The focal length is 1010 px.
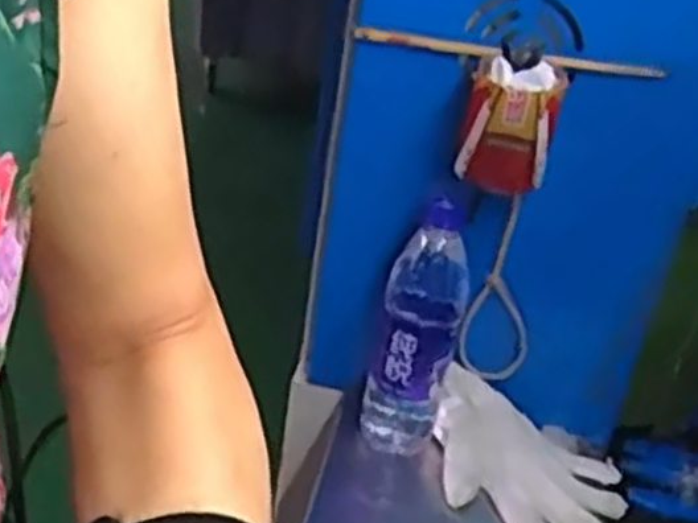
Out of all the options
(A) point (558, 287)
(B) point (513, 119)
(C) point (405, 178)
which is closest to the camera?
(B) point (513, 119)

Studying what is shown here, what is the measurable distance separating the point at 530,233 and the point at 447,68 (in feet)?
0.62

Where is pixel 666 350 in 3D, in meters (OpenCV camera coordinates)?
(0.285, 0.080, 0.926)

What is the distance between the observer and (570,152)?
865mm

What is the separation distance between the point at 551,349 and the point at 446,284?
0.16 meters

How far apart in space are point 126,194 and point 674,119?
58.2cm

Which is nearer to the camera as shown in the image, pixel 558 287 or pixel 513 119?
pixel 513 119

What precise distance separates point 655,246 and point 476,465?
0.23m

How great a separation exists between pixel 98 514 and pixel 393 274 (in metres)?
0.49

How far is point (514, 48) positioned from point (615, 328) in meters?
0.27

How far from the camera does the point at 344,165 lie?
86.5cm

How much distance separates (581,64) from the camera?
758 mm

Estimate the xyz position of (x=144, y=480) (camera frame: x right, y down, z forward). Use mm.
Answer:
(-73, 78, 360)

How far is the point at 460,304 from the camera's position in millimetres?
827

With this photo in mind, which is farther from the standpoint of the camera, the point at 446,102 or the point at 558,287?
the point at 558,287

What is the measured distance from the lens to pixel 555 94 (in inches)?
28.74

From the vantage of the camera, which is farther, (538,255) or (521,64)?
(538,255)

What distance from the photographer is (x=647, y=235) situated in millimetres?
842

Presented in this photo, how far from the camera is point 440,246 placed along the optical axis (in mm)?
800

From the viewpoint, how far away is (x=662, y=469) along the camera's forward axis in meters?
0.95

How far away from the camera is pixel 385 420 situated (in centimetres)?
87.7

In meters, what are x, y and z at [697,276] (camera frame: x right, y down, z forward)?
(0.299, 0.013, 0.889)

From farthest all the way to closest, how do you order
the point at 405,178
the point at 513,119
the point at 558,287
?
the point at 558,287 → the point at 405,178 → the point at 513,119
